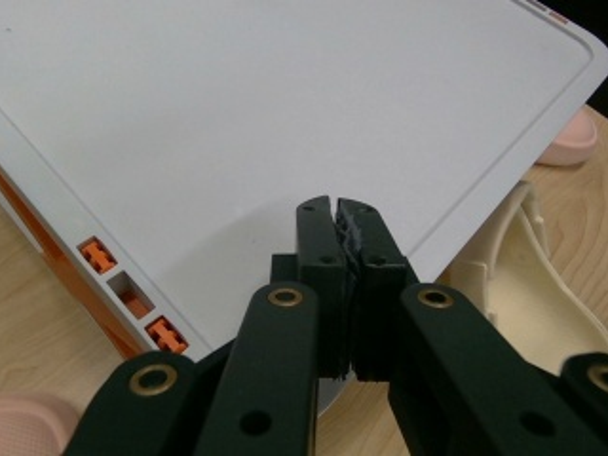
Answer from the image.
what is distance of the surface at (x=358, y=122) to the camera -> Its depth is about 13.6 centimeters.
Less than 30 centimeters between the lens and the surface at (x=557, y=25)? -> yes
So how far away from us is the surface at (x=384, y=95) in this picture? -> The depth is 14.7 centimeters.
